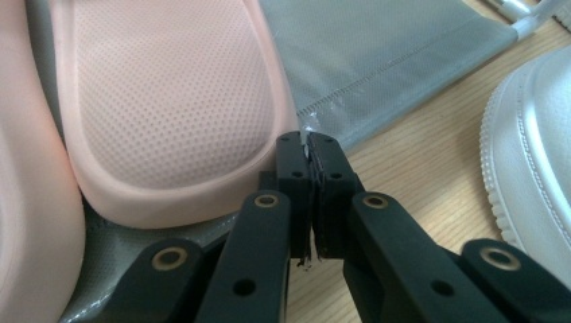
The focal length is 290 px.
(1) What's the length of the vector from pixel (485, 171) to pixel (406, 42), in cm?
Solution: 9.2 cm.
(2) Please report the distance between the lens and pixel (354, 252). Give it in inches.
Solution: 2.9 in.
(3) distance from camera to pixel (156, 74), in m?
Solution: 0.109 m.
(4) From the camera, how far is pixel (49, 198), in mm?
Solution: 88 mm.
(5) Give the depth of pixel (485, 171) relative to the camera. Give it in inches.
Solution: 5.2 in.
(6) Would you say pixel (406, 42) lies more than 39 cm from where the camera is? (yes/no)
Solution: No.
